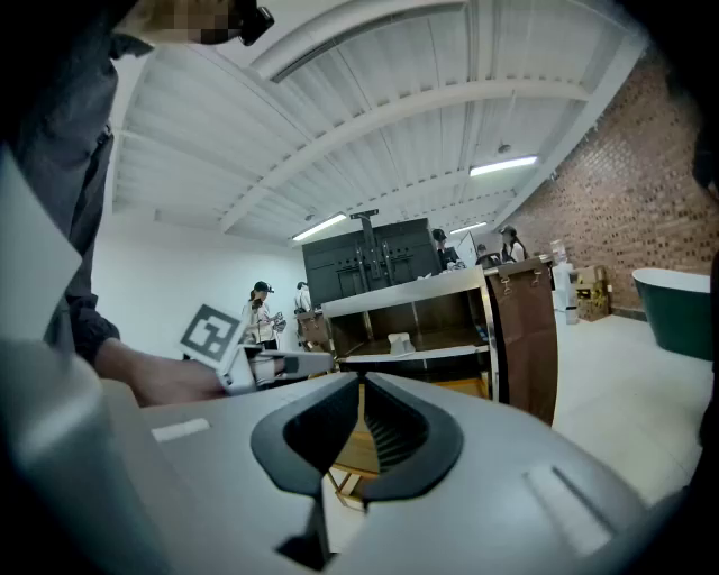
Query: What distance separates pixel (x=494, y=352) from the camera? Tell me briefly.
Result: It's 1.7 ft away.
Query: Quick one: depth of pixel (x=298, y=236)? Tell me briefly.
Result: The depth is 9.3 ft.
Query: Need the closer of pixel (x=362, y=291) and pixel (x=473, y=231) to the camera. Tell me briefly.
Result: It's pixel (x=362, y=291).
